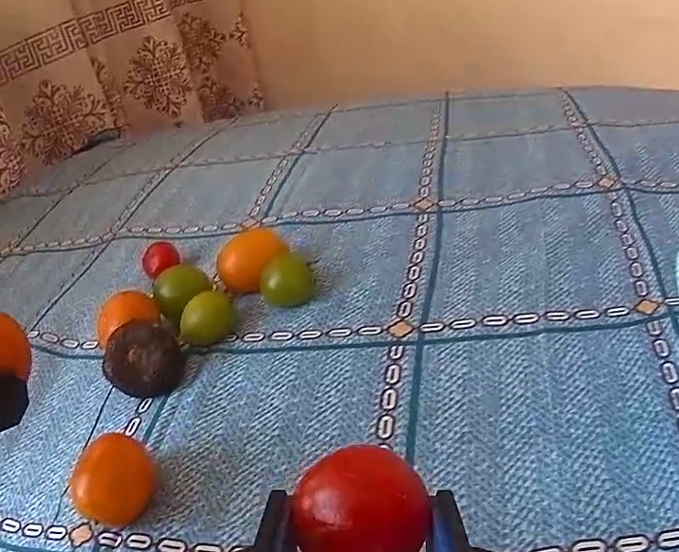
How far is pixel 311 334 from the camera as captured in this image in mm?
318

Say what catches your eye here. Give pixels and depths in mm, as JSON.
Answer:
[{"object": "red fruit", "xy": [361, 513], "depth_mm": 104}]

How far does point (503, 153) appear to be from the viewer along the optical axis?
0.476 meters

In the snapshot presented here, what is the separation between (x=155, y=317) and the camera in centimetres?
32.0

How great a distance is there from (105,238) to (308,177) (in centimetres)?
17.9

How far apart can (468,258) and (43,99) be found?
690 millimetres

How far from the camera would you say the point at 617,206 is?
0.370 meters

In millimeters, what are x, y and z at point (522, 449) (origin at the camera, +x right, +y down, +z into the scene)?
(77, 71, 226)

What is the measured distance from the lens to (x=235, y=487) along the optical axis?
0.241 metres

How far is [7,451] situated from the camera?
280mm

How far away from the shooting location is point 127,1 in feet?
2.764

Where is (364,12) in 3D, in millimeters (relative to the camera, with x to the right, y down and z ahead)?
(49, -582, 1186)

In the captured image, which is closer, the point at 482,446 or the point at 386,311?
the point at 482,446

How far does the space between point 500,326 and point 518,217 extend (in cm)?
11.6

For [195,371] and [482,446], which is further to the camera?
[195,371]

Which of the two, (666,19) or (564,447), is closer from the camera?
(564,447)

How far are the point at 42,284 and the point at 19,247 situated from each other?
0.101 metres

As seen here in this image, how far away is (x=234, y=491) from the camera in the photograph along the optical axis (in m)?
0.239
